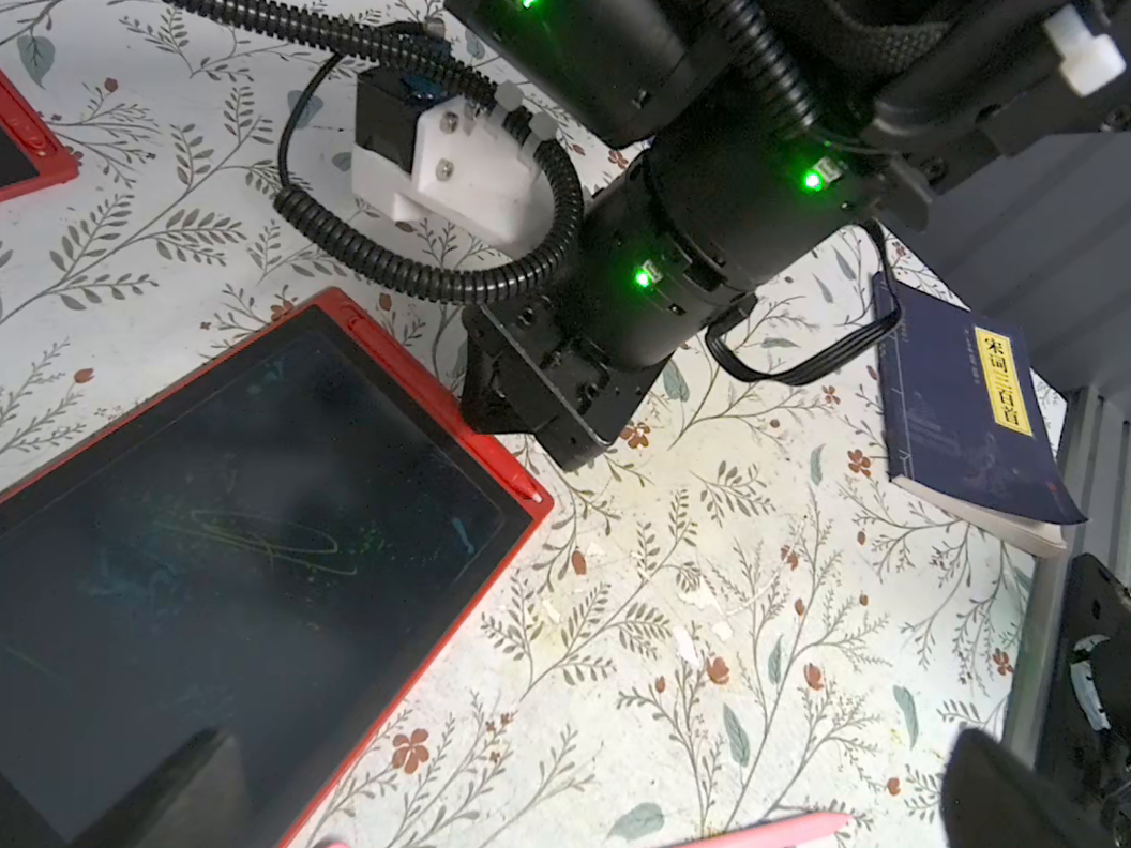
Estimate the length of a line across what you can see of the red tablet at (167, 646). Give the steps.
Actual size ≈ 14.4 cm
Opposite edges: (52, 465), (290, 838)
Apparent size = √((290 − 52)² + (838 − 465)²) = 442 px
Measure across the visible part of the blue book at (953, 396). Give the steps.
Actual size ≈ 18.9 cm
Opposite edges: (918, 290), (1001, 539)
Apparent size = √((1001 − 918)² + (539 − 290)²) = 262 px
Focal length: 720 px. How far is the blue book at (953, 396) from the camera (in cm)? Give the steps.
Distance = focal length × actual size / apparent size = 720 × 18.9 / 262 = 51.9 cm
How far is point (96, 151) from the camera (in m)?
0.327
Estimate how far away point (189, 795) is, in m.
0.083
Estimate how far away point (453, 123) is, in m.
0.250
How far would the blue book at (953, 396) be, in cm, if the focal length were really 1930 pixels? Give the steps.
Distance = focal length × actual size / apparent size = 1930 × 18.9 / 262 = 139.2 cm
